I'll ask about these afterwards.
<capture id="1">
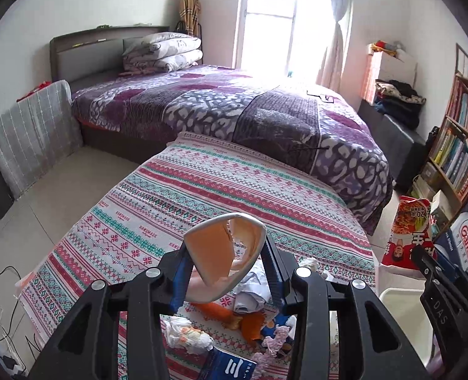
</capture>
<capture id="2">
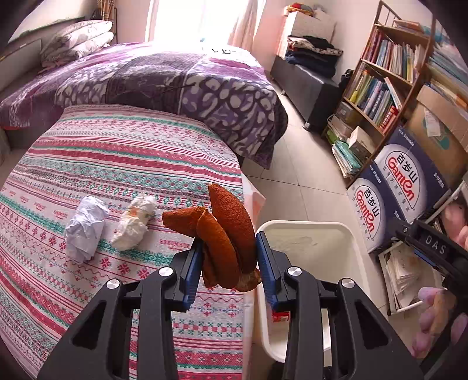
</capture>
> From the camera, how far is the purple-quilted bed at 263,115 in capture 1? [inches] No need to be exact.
23 inches
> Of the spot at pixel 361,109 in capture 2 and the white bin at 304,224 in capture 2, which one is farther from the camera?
the spot at pixel 361,109 in capture 2
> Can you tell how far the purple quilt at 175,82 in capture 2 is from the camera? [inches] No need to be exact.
17 inches
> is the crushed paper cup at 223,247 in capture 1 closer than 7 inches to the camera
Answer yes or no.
yes
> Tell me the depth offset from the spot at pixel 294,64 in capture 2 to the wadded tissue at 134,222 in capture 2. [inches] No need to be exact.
-42 inches
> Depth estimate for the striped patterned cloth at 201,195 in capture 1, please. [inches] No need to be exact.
16 inches
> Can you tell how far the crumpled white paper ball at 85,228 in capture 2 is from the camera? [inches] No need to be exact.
7 inches
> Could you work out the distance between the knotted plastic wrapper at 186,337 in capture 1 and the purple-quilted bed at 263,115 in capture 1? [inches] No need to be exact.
23 inches
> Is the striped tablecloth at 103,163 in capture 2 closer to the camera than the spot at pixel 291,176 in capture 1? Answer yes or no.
yes
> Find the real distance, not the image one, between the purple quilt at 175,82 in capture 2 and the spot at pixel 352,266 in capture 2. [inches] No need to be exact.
25 inches
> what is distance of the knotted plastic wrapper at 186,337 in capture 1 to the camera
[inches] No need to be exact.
7 inches
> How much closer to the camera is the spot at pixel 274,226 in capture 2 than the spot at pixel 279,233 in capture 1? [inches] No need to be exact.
3 inches
